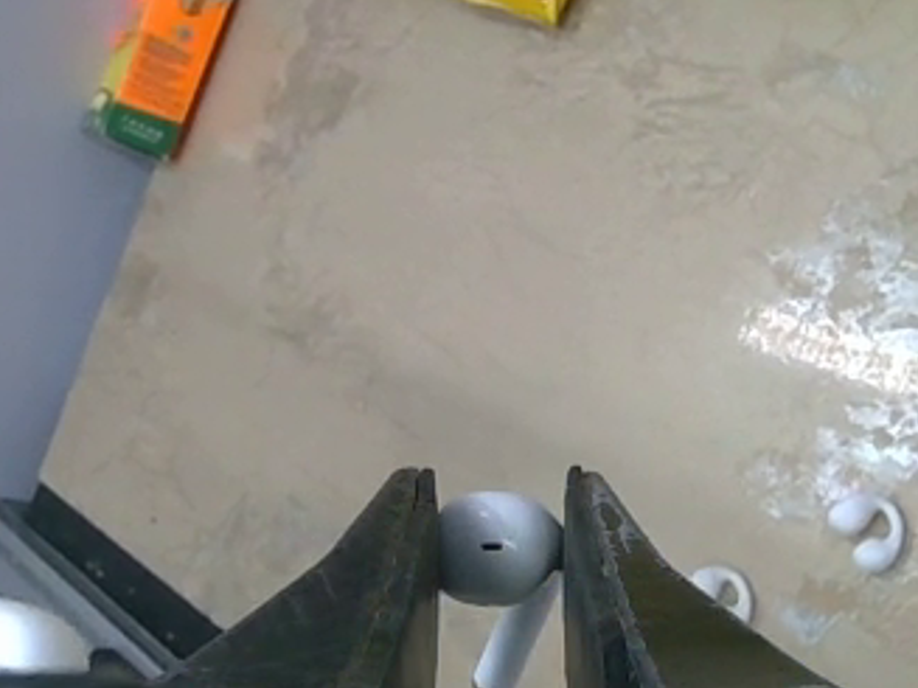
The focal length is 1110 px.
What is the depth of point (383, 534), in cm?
11.5
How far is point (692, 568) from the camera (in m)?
0.432
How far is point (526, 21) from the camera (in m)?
0.564
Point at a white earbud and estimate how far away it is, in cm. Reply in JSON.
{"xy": [857, 512], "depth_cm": 38.5}
